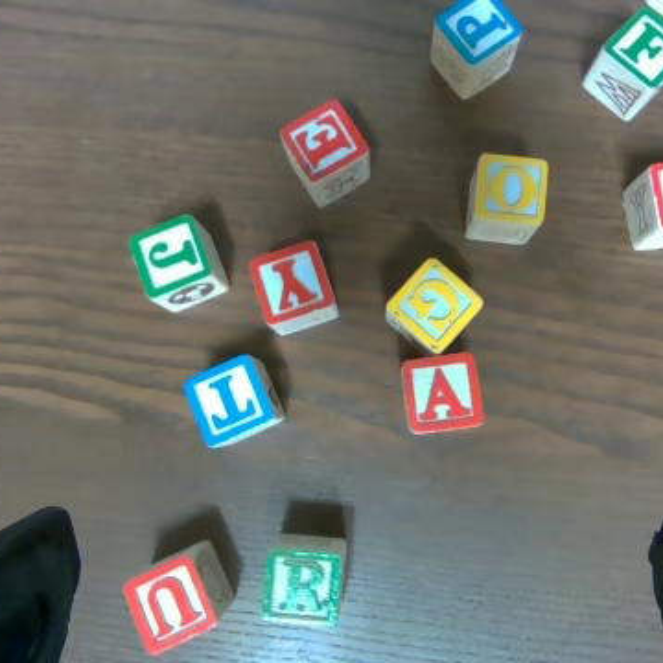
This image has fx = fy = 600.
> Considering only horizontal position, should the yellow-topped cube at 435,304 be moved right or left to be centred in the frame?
Left.
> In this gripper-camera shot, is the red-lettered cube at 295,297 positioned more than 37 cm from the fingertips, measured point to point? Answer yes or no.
No.
